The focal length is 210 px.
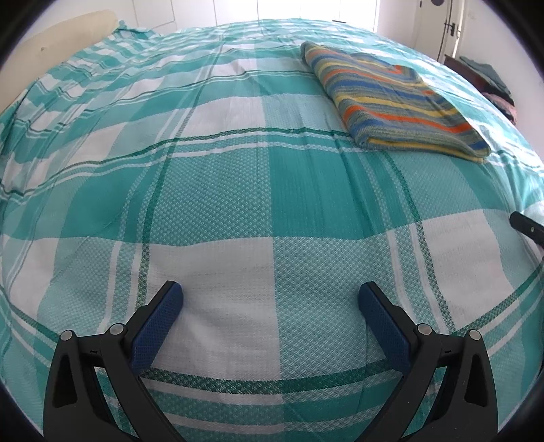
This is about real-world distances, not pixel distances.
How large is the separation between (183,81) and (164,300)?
31.5 centimetres

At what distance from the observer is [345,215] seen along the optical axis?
0.115 metres

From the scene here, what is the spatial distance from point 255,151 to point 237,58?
29.4 centimetres

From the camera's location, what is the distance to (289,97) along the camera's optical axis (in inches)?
7.47

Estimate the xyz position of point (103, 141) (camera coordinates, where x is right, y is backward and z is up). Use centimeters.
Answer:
(-20.0, -17.8, 10.0)

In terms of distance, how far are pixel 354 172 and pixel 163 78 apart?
0.367 meters

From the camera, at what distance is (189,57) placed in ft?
1.098

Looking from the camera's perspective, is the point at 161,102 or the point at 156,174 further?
the point at 161,102

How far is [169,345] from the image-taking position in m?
0.079

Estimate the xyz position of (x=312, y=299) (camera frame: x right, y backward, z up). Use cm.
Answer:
(2.0, -9.2, -3.5)

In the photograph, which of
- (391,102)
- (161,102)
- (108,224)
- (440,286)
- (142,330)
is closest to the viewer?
(142,330)

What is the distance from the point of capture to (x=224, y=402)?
65 mm

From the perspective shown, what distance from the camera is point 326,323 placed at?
0.282 ft

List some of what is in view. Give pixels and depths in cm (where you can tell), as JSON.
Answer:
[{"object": "beige headboard", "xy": [51, 37]}, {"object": "teal-and-white checked bedspread", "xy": [237, 203], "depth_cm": 11.8}, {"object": "folded striped knit garment", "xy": [394, 99], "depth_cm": 17.4}]

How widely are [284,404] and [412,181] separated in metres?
0.156

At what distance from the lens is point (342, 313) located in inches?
3.47

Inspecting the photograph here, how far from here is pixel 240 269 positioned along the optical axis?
99 mm

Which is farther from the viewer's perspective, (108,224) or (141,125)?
(141,125)
